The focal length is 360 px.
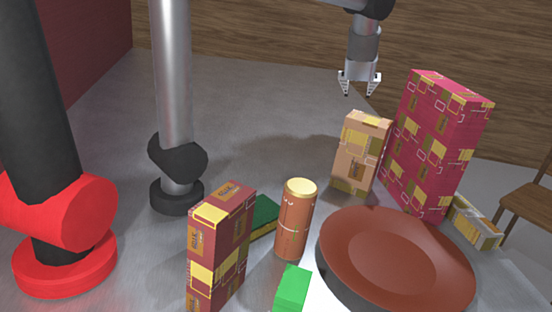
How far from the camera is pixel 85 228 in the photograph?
45.7 centimetres

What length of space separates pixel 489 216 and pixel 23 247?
274.3 centimetres

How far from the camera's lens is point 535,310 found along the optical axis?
573 mm

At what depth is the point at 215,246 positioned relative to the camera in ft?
1.350

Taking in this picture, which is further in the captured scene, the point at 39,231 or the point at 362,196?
the point at 362,196

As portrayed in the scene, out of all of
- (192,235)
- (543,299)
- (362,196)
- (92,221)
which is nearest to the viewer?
(192,235)

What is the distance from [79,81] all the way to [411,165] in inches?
36.48

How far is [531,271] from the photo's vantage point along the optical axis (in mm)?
2060

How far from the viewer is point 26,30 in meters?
0.330

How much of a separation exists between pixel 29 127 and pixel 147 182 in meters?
0.370

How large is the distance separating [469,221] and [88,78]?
1097mm

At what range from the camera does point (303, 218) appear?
54.9cm

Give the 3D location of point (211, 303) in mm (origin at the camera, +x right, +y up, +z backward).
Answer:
(-82, -189, -460)

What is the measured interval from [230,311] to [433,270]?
35.5 centimetres

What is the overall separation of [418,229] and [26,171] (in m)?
0.637

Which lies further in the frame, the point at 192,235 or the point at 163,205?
the point at 163,205

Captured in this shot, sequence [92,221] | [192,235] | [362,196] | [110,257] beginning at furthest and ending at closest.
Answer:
[362,196] → [110,257] → [92,221] → [192,235]

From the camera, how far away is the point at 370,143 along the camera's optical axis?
730mm

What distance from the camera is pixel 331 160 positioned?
36.42 inches

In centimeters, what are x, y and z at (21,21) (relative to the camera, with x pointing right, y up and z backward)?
(-22.9, 12.1, -32.3)

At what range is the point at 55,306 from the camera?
0.465 m

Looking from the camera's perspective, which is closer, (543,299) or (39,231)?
(39,231)

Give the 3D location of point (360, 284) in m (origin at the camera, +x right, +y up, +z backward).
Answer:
(0.131, -0.198, -0.554)
